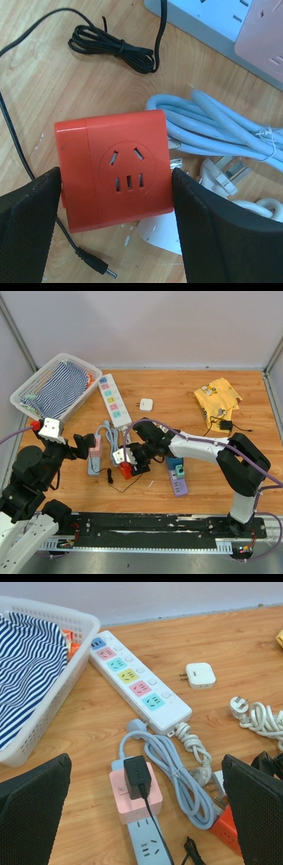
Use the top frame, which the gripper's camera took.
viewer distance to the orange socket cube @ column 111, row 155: 4.8 in.
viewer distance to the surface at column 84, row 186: 4.8 in.
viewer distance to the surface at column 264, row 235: 2.0 in.
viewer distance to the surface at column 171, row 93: 7.9 in.
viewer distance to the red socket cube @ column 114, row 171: 4.9 in.
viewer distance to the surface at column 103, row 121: 4.8 in.
